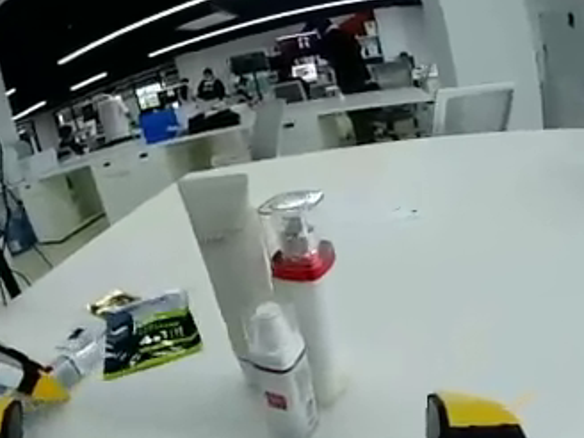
Give me the range from the camera to pixel 283,164.
1.120 m.
Give me the range from the camera to pixel 282,178.
0.971 m.
Give me the range from the camera to pixel 369,364.
0.316 m.
